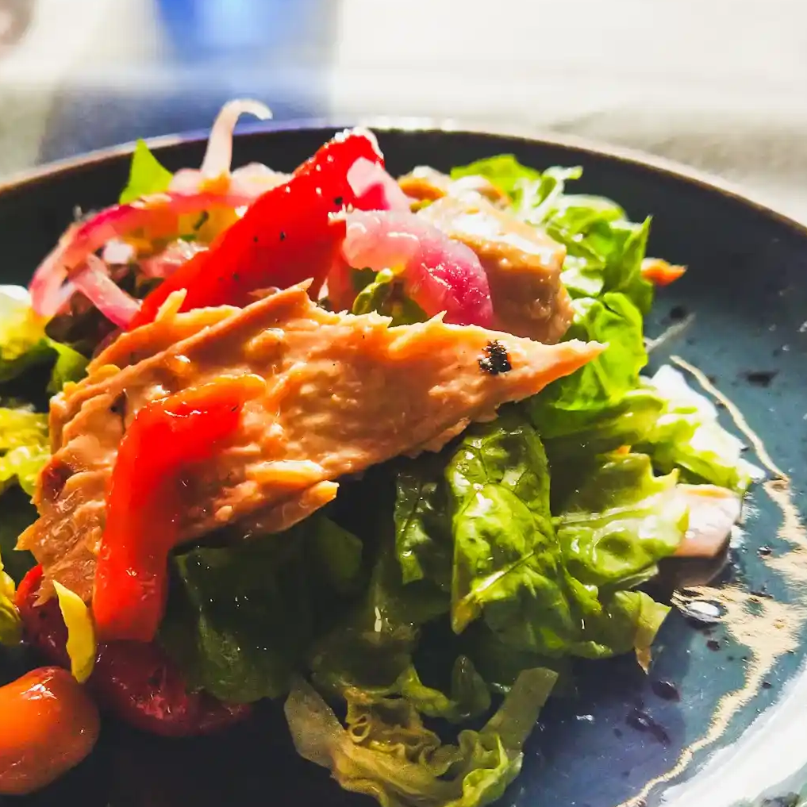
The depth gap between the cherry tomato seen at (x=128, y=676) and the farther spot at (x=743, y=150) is 17.2 centimeters.
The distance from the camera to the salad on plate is 33.2 centimeters.
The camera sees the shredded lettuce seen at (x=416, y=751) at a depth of 32.0 centimeters.
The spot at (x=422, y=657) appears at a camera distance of 34.2 centimeters.
